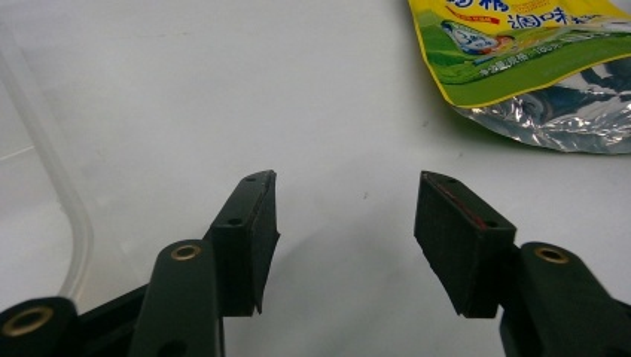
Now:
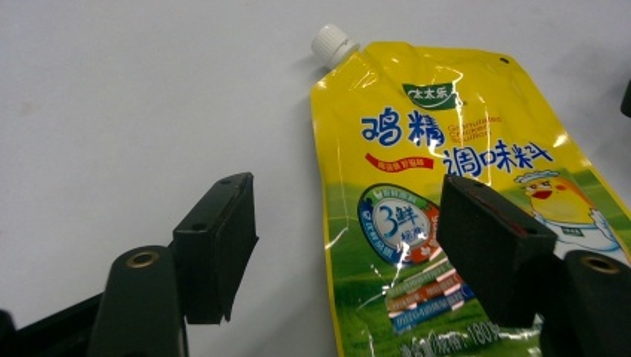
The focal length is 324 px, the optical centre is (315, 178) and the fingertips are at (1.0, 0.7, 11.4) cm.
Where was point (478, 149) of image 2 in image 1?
[538, 13]
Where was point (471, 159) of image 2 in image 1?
[531, 20]
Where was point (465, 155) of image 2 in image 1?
[526, 19]
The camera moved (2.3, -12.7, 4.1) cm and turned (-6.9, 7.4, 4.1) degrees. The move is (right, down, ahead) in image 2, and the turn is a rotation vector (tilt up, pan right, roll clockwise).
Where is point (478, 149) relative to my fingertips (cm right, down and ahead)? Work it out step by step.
Match in image 1: (538, 13)
Lens distortion: small
Without the rotation = (538, 13) rotated by (6.9, -7.4, -4.1) degrees = (481, -39)
Parallax in y = -39 − 149 = -188 px
Pixels from centre = -39 − 178 = -217 px
Depth = (focal length × move down − pixels from centre × move ahead) ÷ parallax = (324 × (-12.7) − (-217) × 4.1) ÷ (-188) = (-4114.8 − (-889.7)) ÷ (-188) = -3225.1 ÷ (-188) = 17.2 cm
Right of the camera = (x − centre x) × depth ÷ focal length = (478 − 315) × 17.2 ÷ 324 = 8.7 cm
Down from the camera = (y − centre y) × depth ÷ focal length = (149 − 178) × 17.2 ÷ 324 = -1.5 cm
From the fingertips = (right, down, depth) − fingertips = (8.7, -1.5, 17.2) − (1.0, 0.7, 11.4) = (7.7, -2.2, 5.8) cm
Between the fingers? no
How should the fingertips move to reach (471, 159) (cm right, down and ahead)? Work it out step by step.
Match in image 1: (531, 20)
Lens distortion: small
Without the rotation = (531, 20) rotated by (6.9, -7.4, -4.1) degrees = (475, -31)
Parallax in y = -31 − 159 = -190 px
Pixels from centre = -31 − 178 = -209 px
Depth = (focal length × move down − pixels from centre × move ahead) ÷ parallax = (324 × (-12.7) − (-209) × 4.1) ÷ (-190) = (-4114.8 − (-856.9)) ÷ (-190) = -3257.9 ÷ (-190) = 17.1 cm
Right of the camera = (x − centre x) × depth ÷ focal length = (471 − 315) × 17.1 ÷ 324 = 8.2 cm
Down from the camera = (y − centre y) × depth ÷ focal length = (159 − 178) × 17.1 ÷ 324 = -1.0 cm
From the fingertips = (right, down, depth) − fingertips = (8.2, -1.0, 17.1) − (1.0, 0.7, 11.4) = (7.2, -1.7, 5.7) cm
Between the fingers? no
